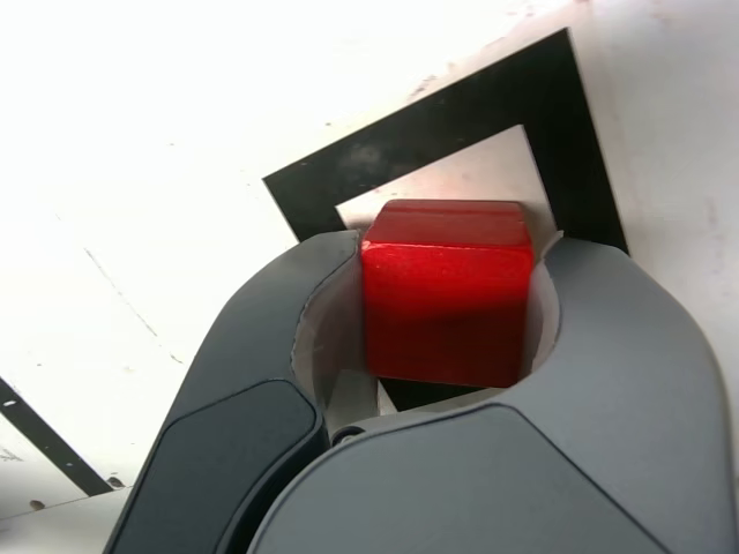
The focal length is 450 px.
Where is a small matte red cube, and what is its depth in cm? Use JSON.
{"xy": [447, 264], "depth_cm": 10.7}
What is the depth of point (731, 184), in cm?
12.8
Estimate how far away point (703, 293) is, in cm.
14.4
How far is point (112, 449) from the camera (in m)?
0.22
